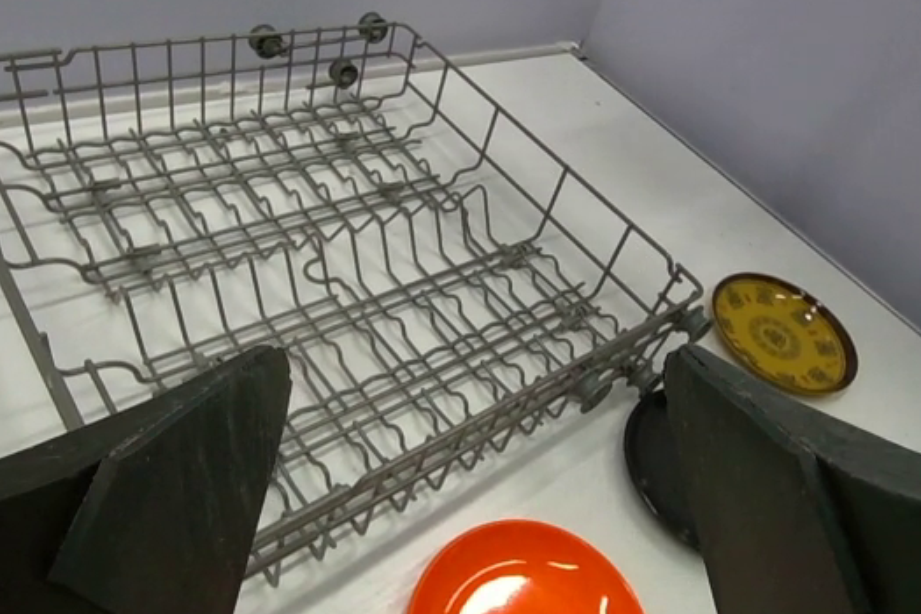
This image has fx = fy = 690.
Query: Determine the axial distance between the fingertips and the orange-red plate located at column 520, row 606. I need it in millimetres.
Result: Around 25mm forward.
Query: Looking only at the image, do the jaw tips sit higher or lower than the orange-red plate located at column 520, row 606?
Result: The jaw tips are higher in the image.
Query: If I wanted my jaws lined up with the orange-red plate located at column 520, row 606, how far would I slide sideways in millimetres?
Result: 16mm right, approximately.
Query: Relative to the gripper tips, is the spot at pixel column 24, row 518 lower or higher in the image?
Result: In the image, the spot at pixel column 24, row 518 appears lower than the gripper tips.
